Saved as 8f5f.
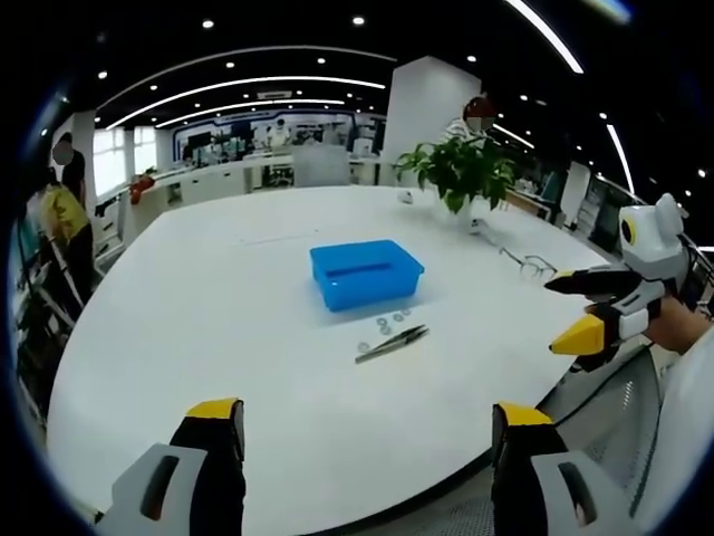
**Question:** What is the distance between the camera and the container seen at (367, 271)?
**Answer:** 17.5 inches.

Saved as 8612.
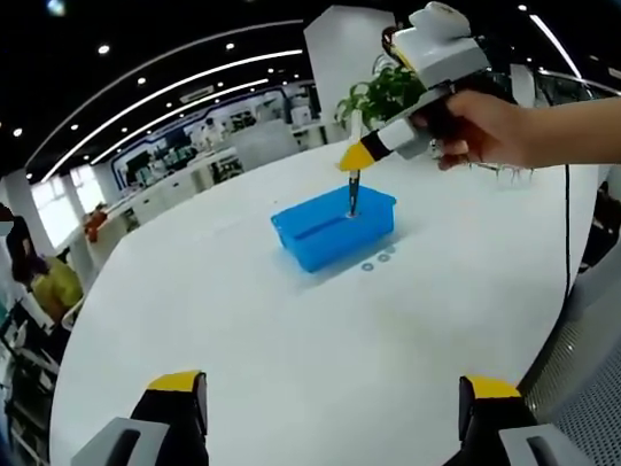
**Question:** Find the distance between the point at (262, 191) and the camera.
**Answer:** 28.6 inches.

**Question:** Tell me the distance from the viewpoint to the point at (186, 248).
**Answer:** 20.5 inches.

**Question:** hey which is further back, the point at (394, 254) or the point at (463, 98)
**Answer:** The point at (394, 254).

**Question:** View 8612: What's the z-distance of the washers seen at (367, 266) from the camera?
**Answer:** 12.0 inches.

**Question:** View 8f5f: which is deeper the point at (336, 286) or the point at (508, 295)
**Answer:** The point at (508, 295).

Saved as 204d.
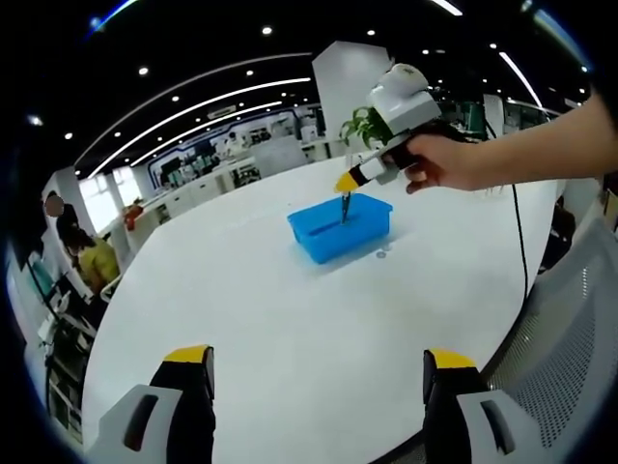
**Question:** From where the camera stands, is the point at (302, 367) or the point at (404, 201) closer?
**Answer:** The point at (302, 367).

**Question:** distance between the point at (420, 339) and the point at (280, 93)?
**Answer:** 206.4 inches.

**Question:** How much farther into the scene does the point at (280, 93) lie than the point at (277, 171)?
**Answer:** 80.1 inches.

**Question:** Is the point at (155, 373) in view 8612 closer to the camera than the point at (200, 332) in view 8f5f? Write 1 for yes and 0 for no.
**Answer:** 1

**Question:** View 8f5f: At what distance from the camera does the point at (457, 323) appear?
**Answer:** 14.0 inches.

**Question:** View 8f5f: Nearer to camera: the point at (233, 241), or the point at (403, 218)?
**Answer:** The point at (233, 241).

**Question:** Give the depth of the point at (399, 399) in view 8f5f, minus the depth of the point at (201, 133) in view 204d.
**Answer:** -137.7 inches.

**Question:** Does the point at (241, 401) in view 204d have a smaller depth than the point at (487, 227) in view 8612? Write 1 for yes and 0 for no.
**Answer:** 1

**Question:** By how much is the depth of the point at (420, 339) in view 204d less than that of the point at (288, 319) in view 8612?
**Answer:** 2.9 inches.

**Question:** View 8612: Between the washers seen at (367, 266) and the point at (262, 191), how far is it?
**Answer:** 20.0 inches.

